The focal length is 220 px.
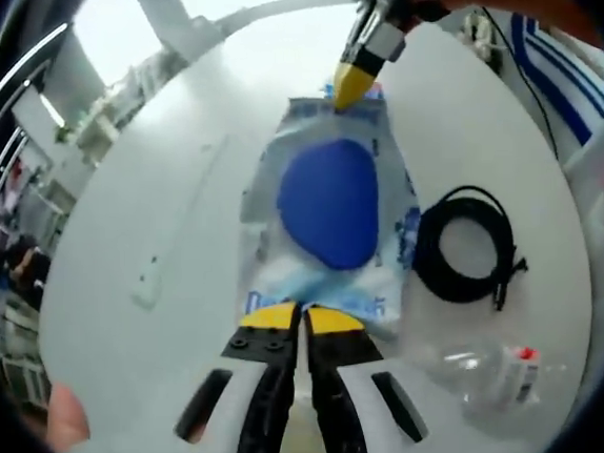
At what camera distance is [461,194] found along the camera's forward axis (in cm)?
19.3

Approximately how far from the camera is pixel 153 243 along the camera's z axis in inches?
10.20

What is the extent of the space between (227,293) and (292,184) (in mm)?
123

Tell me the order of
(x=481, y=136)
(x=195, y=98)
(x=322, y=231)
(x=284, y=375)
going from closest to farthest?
1. (x=284, y=375)
2. (x=322, y=231)
3. (x=481, y=136)
4. (x=195, y=98)

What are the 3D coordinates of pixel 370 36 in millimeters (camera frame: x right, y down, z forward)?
(56, -150, 123)

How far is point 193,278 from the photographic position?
220mm

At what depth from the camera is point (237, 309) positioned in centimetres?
19.4

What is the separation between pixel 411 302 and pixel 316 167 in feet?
0.450

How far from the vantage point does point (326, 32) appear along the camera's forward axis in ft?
1.841

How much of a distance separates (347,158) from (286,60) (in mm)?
475

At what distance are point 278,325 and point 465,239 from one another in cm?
18.7

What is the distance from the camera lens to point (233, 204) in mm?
255

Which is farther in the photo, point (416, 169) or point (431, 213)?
point (416, 169)

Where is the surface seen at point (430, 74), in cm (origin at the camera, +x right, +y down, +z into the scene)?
(26.1, -29.8, 31.2)

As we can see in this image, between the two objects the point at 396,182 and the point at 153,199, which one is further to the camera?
the point at 153,199

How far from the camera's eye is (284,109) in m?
0.330

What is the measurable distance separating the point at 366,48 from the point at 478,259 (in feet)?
0.691

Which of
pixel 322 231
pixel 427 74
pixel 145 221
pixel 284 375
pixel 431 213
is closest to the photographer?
pixel 284 375

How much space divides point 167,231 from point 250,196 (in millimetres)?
177

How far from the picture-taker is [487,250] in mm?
160

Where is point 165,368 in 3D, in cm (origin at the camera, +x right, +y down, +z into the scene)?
(-14.6, 15.8, 17.3)

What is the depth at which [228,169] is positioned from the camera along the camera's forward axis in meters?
0.288

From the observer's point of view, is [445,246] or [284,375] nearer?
[284,375]
